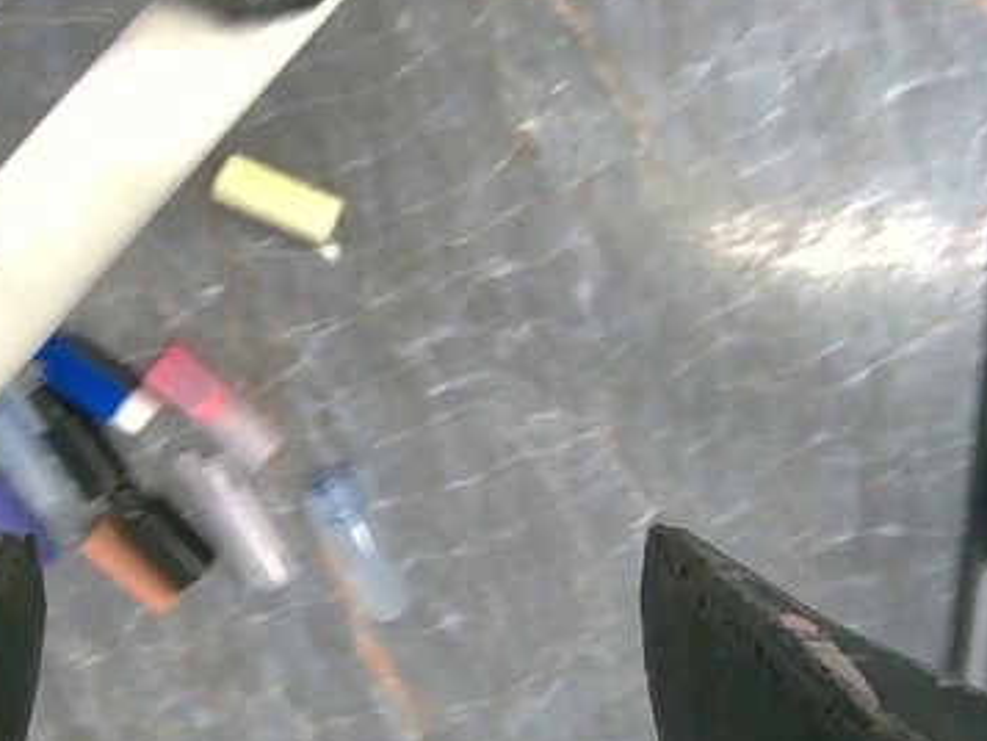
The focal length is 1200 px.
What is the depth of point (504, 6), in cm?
28.0
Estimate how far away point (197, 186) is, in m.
0.30
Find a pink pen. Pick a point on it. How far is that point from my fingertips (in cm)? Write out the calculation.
Where the fingertips would meet: at (337, 557), depth ≈ 14.9 cm
Pink pen: at (183, 382), depth ≈ 31.2 cm
Ahead = object depth − fingertip depth = 31.2 − 14.9 = 16.3 cm
Right of the fingertips ≈ -4.2 cm
Down from the fingertips ≈ -2.5 cm
Total distance = √(ahead² + right² + down²) = √(16.3² + (-4.2)² + (-2.5)²) = 17.0 cm
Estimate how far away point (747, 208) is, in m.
0.29
